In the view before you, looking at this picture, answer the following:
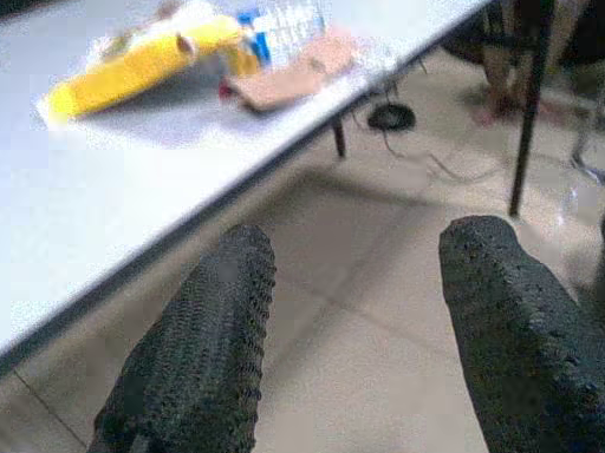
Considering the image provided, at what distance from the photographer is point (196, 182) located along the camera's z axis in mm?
325

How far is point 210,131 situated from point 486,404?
1.078 feet

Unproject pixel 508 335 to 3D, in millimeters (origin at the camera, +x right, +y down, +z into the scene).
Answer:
(30, 16, 71)

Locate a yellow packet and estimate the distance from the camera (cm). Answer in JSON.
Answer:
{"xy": [129, 70], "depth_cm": 40.9}

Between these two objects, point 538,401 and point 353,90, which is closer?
point 538,401

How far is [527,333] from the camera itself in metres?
0.065

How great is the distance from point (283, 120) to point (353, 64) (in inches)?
4.17

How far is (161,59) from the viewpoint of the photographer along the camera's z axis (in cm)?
39.5

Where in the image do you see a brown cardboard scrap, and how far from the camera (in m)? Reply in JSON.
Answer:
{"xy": [294, 77], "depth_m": 0.409}

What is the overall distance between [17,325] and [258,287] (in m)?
0.216

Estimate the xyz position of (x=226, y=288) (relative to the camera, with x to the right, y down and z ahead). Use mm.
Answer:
(-12, 10, 75)

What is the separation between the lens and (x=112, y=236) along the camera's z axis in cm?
29.3

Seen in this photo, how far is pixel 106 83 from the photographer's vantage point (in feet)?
1.383

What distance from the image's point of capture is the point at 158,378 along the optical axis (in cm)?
6.1

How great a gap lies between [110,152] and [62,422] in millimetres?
892

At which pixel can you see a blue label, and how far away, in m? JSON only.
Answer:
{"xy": [248, 20], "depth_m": 0.468}

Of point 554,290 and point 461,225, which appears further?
point 461,225

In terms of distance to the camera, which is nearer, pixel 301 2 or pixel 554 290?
pixel 554 290

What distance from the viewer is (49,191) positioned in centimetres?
34.5

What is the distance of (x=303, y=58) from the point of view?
439 mm
